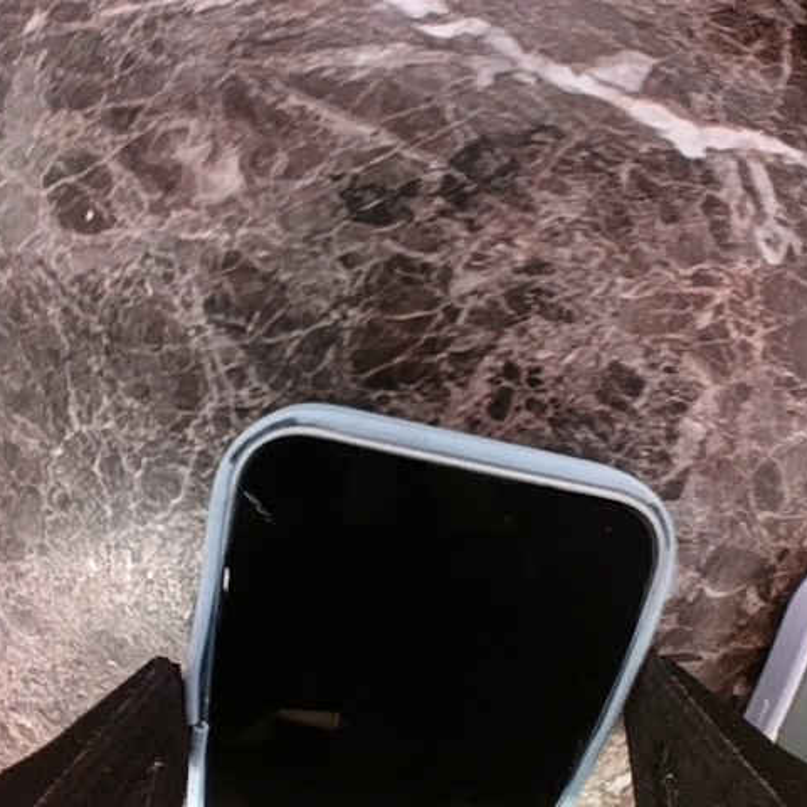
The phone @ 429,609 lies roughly 0.02 metres from the fingertips.
